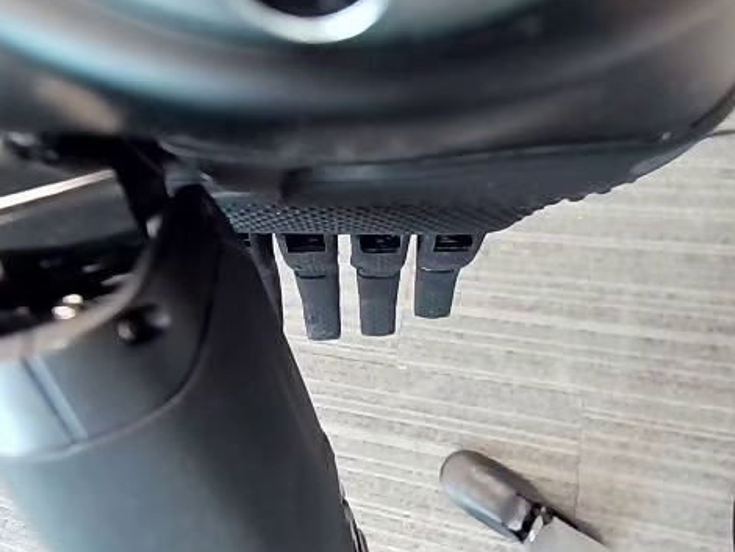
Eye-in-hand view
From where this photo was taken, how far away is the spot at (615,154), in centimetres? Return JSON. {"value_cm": 6.7}
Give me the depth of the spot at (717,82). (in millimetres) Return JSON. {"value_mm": 61}
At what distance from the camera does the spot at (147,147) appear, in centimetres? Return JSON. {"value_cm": 5.9}
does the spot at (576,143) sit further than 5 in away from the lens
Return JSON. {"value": false}
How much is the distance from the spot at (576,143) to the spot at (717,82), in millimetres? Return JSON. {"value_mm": 18}
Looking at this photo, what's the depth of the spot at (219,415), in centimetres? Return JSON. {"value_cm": 6.2}
